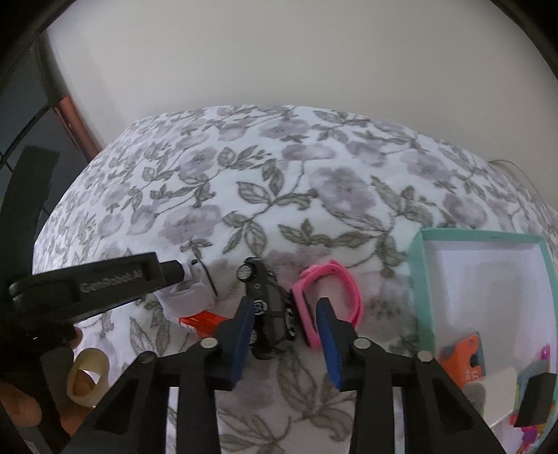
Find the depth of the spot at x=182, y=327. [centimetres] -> 14.5 centimetres or so.
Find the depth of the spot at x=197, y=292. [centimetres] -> Around 13.5 centimetres.
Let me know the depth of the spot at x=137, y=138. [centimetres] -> It's roughly 39.6 centimetres from the lens.
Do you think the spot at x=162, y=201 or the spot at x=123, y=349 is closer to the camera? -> The spot at x=123, y=349 is closest.
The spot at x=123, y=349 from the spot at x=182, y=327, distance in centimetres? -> They're about 8.8 centimetres apart.
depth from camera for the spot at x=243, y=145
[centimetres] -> Looks like 27.8 centimetres.
